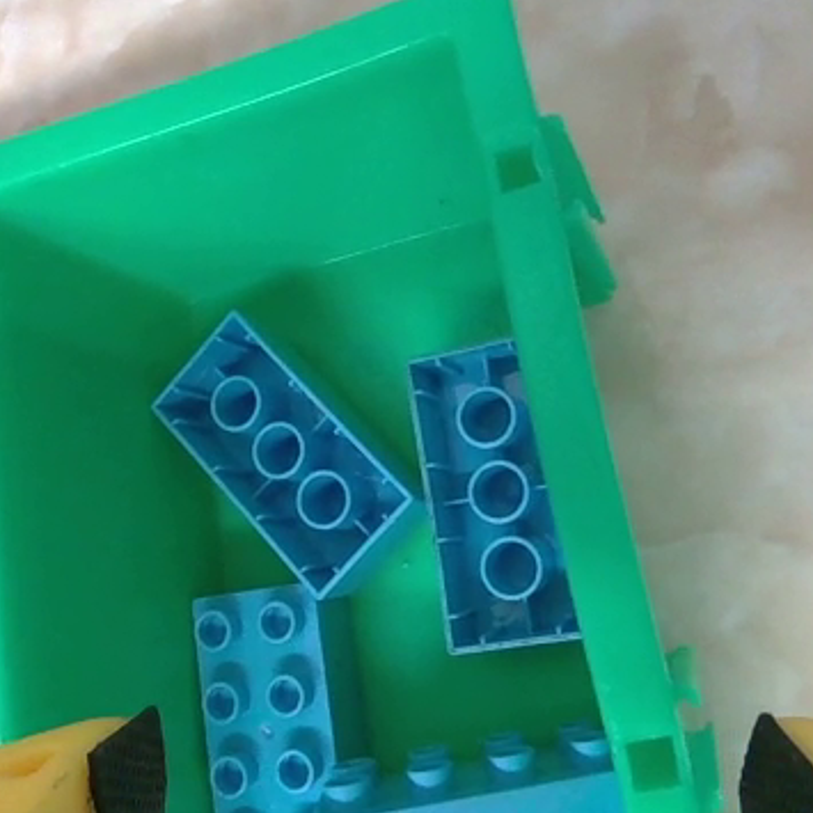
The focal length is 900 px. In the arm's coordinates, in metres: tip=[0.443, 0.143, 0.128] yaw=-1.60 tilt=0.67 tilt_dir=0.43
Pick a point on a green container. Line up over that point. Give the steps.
Green container: at (365, 186)
Spot straight below the gripper: (620, 650)
Gap right in the picture: about -0.045 m
Gap up in the picture: about 0.099 m
Picture right, in the arm's axes = (cos(yaw), sin(yaw)) = (cos(-1.60), sin(-1.60)) = (-0.029, -1.000)
Picture up, in the arm's axes = (-sin(yaw), cos(yaw)) = (1.000, -0.029)
Move = gap right * picture right + gap up * picture up = -0.045 * (-0.029, -1.000) + 0.099 * (1.000, -0.029) = (0.100, 0.042) m
Target = tip + move = (0.443, 0.143) + (0.100, 0.042) = (0.543, 0.185) m
Distance to move = sqrt(0.100^2 + 0.042^2) = 0.108 m
Lined up already (within 0.02 m)? 0.108 >= 0.02, so no
